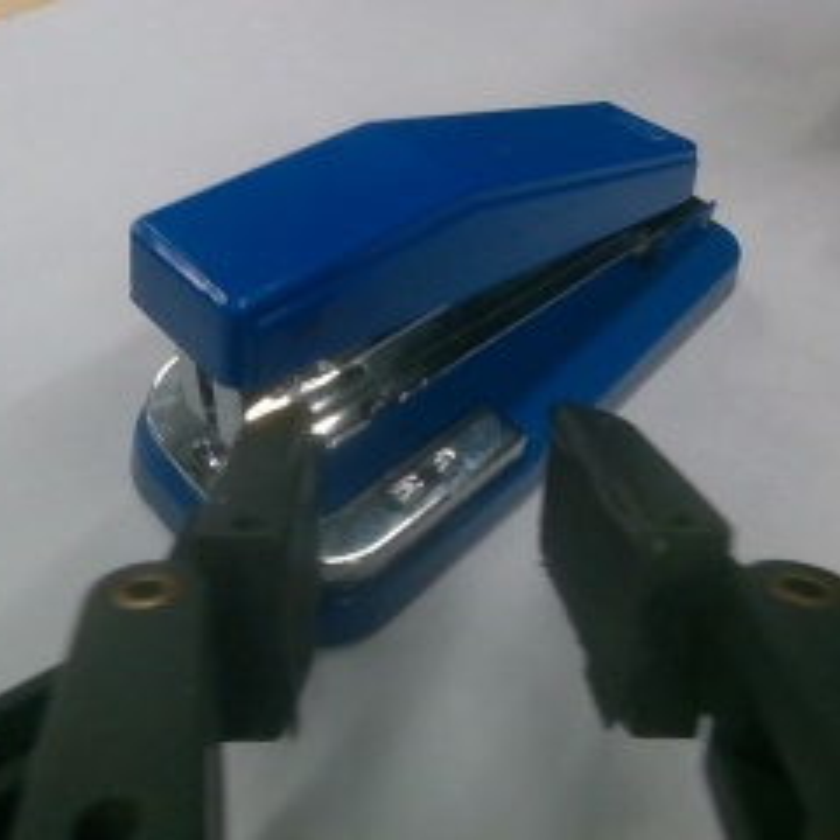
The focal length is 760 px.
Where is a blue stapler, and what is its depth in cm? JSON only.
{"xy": [453, 271], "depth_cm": 10.4}
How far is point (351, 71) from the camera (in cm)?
23.0
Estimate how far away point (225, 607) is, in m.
0.071
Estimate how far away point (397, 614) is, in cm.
12.1
